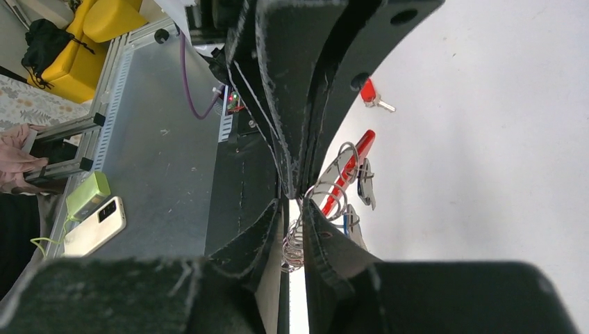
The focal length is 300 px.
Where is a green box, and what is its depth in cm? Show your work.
Pixel: (89, 195)
Edges: (69, 214), (106, 179)
Apparent span = √((106 − 69)² + (214 − 179)²) = 51 px
Real span ≈ 10.7 cm
Depth = focal length × real span ÷ apparent span = 300 × 10.7 ÷ 51 = 62.9 cm
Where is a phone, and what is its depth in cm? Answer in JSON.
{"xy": [103, 225], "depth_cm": 61.9}
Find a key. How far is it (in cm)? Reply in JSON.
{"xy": [371, 97], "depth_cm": 47.0}
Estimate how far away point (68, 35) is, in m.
2.026
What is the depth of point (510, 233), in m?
0.345
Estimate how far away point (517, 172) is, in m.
0.363
